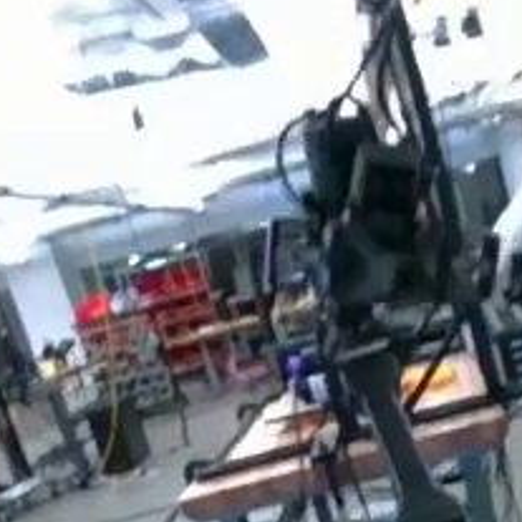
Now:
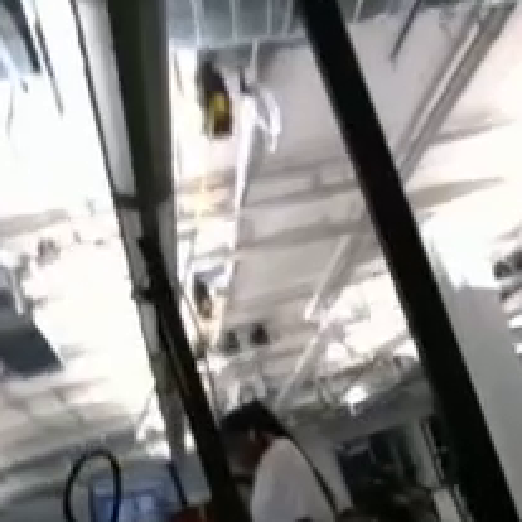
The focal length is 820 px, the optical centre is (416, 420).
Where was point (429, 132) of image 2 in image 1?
out of view
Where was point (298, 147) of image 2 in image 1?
out of view
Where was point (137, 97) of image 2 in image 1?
out of view
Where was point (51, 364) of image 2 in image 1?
[260, 54]
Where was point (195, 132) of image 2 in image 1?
out of view
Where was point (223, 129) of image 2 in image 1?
out of view
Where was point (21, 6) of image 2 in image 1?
out of view
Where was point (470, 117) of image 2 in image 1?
out of view
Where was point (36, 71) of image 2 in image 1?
out of view
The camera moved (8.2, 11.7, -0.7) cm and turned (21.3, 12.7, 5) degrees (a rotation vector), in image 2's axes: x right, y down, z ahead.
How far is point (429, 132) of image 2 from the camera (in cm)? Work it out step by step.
In image 1: out of view, so can't triangulate
Depth ≈ 428.8 cm
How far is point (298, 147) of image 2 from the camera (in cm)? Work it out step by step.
In image 1: out of view, so can't triangulate
Depth ≈ 432.3 cm
